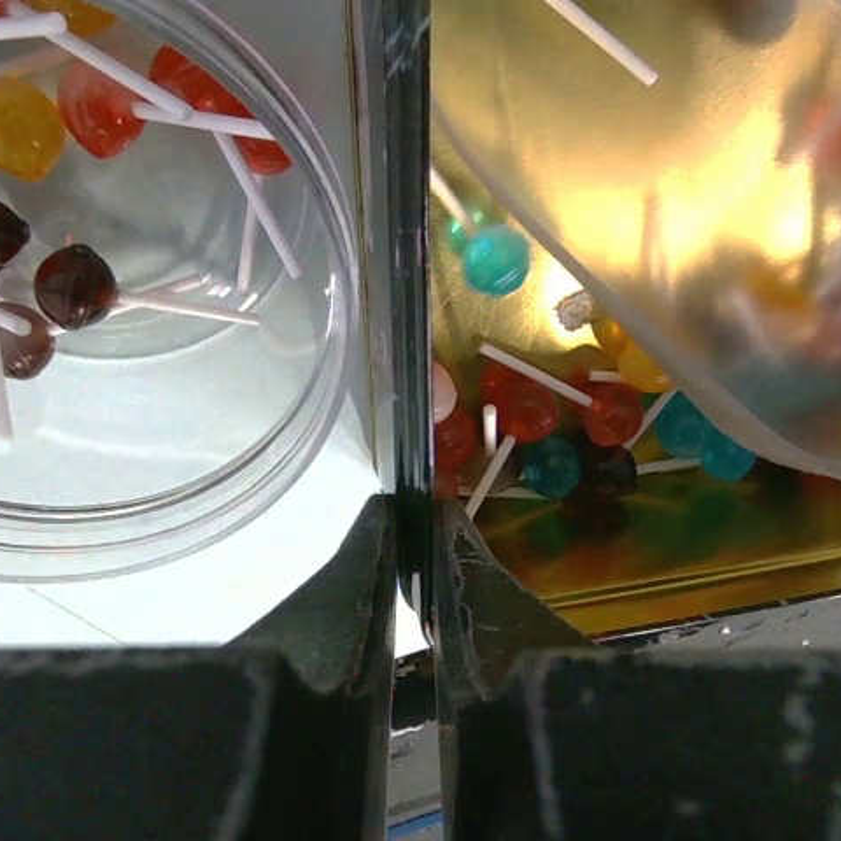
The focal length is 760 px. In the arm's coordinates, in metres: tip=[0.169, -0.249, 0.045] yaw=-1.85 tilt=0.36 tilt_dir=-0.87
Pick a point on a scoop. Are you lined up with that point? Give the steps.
Scoop: at (840, 254)
Spot straight below the gripper: (386, 411)
Offset right in the image ≈ 0.079 m
Offset up in the image ≈ 0.048 m
Image right, in the arm's axes = (cos(yaw), sin(yaw)) = (cos(-1.85), sin(-1.85)) = (-0.276, -0.961)
Image up, in the arm's axes = (-sin(yaw), cos(yaw)) = (0.961, -0.276)
Move = offset right × image right + offset up × image up = 0.079 × (-0.276, -0.961) + 0.048 × (0.961, -0.276) = (0.024, -0.089) m
Goal = tip + move = (0.169, -0.249) + (0.024, -0.089) = (0.193, -0.338) m
Distance to move = √(0.024² + (-0.089)²) = 0.092 m
Lined up (within 0.02 m)? 0.092 ≥ 0.02, so no
